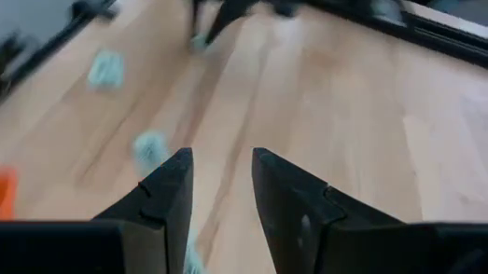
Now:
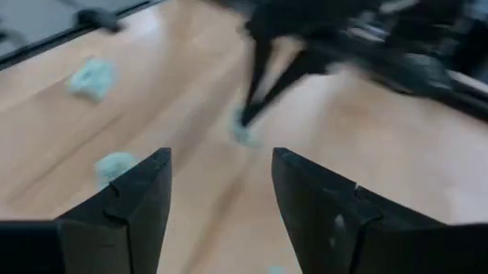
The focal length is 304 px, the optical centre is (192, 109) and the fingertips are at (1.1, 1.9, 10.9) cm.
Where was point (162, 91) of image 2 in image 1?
[166, 71]
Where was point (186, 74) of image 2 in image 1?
[182, 50]
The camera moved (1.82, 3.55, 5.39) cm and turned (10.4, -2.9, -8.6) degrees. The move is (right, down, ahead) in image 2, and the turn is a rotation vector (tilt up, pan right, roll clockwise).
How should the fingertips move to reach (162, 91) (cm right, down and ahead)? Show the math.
Same point in image 1: (166, 71)
Lens distortion: small
Corrected for the turn = (166, 71) rotated by (-10.4, 2.9, 8.6) degrees = (183, 124)
Disparity in y = 124 - 91 = 33 px
Pixels from centre = 124 - 109 = 15 px
Depth = (focal length * move down - pixels from centre * move ahead) / disparity = (304 * 3.55 - 15 * 5.39) / 33 = (1079.2 - 80.85) / 33 = 998.35 / 33 = 30.3 cm
Right of the camera = (x - centre x) * depth / focal length = (162 - 192) * 30.3 / 304 = -3.0 cm
Down from the camera = (y - centre y) * depth / focal length = (91 - 109) * 30.3 / 304 = -1.8 cm
Offset = (right, down, depth) - fingertips = (-3.0, -1.8, 30.3) - (1.1, 1.9, 10.9) = (-4.1, -3.7, 19.4) cm
Would the fingertips close on that exact spot? no
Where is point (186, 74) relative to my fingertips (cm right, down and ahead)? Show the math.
Same point in image 1: (182, 50)
Lens distortion: small
Corrected for the turn = (182, 50) rotated by (-10.4, 2.9, 8.6) degrees = (202, 106)
Disparity in y = 106 - 74 = 32 px
Pixels from centre = 106 - 109 = -3 px
Depth = (focal length * move down - pixels from centre * move ahead) / disparity = (304 * 3.55 - (-3) * 5.39) / 32 = (1079.2 - (-16.17)) / 32 = 1095.37 / 32 = 34.2 cm
Right of the camera = (x - centre x) * depth / focal length = (186 - 192) * 34.2 / 304 = -0.7 cm
Down from the camera = (y - centre y) * depth / focal length = (74 - 109) * 34.2 / 304 = -3.9 cm
Offset = (right, down, depth) - fingertips = (-0.7, -3.9, 34.2) - (1.1, 1.9, 10.9) = (-1.8, -5.8, 23.3) cm
Would the fingertips close on that exact spot? no
